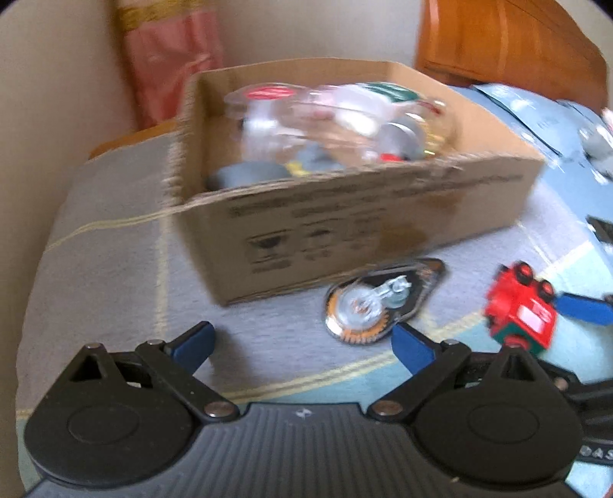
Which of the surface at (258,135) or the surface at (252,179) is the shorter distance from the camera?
The surface at (252,179).
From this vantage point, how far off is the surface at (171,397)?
6 cm.
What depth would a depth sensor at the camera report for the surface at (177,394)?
6 cm.
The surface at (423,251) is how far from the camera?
18 cm.
